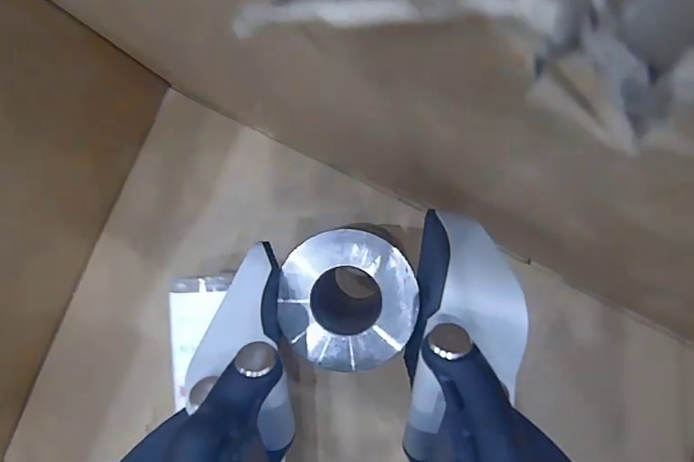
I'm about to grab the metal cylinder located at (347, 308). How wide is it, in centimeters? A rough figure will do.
roughly 4 cm
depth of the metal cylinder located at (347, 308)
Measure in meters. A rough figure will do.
Depth: 0.12 m.
